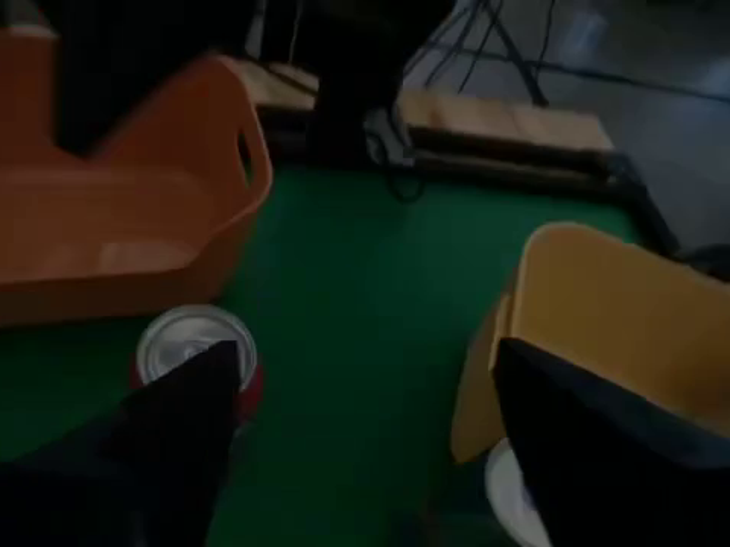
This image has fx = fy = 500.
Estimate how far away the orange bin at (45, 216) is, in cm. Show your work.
Actual span: about 19.6 cm
Edge pixels: (45, 38), (45, 321)
Span in the image = 321 - 38 = 283 px
Distance from the camera = focal length * actual span / span in the image = 500 * 19.6 / 283 = 34.6 cm
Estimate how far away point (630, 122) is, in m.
2.493
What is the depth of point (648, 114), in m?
2.575
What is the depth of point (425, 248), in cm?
47.0
